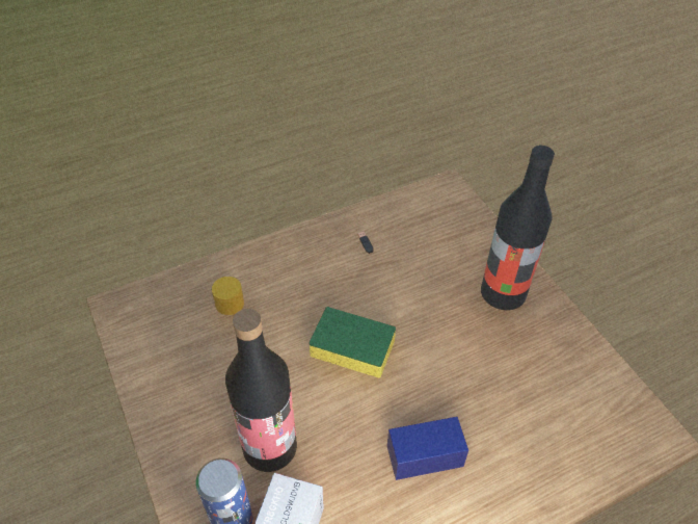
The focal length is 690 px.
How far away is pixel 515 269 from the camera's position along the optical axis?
41.23 inches

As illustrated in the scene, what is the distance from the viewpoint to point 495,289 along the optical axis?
1.097 metres

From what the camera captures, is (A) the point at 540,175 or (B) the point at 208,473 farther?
(A) the point at 540,175

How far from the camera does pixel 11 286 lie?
7.360ft

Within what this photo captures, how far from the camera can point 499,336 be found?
3.582 feet

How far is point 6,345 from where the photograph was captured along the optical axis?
2.096m

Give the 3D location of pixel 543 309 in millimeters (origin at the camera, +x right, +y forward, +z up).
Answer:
(318, 1127, -77)

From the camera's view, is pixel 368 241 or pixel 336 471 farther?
pixel 368 241

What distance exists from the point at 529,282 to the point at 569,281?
126.3cm

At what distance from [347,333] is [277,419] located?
23.5cm

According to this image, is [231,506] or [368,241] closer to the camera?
[231,506]

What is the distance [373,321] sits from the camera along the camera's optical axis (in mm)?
1064

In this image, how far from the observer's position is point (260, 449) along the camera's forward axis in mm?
894

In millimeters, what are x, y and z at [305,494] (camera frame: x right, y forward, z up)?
(-53, 850, -285)

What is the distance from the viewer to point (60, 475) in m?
1.832

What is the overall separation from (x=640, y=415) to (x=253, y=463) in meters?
0.558

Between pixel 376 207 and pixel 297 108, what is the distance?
1.685m
